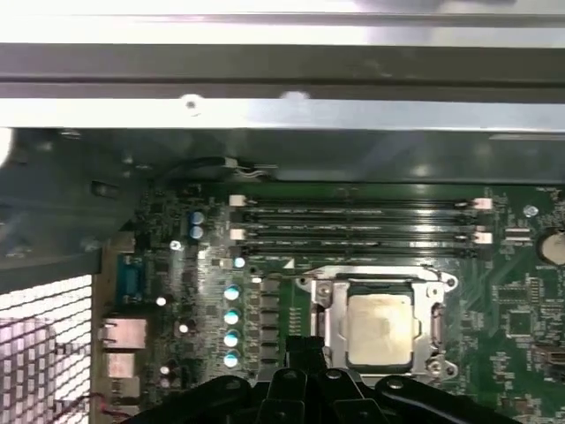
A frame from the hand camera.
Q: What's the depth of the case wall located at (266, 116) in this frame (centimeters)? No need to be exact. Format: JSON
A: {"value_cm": 8}
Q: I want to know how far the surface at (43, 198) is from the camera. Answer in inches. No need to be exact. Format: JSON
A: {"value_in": 4}
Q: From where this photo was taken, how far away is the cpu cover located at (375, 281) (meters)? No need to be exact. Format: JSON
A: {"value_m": 0.22}
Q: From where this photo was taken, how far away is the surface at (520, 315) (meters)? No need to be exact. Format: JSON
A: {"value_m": 0.22}
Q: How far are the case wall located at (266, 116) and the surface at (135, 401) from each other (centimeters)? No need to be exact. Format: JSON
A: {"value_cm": 20}
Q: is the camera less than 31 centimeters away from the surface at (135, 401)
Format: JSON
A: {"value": true}
